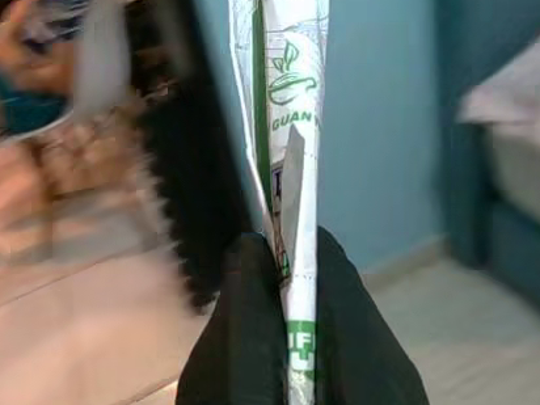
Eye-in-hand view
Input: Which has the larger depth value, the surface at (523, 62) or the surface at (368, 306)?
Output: surface at (523, 62)
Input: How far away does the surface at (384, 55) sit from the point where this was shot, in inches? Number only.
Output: 36.7
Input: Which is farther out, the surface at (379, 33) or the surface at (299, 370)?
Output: surface at (379, 33)
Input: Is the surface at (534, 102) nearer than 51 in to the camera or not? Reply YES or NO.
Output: YES
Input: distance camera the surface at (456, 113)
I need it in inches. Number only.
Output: 39.3
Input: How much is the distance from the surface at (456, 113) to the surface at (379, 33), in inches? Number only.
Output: 8.7
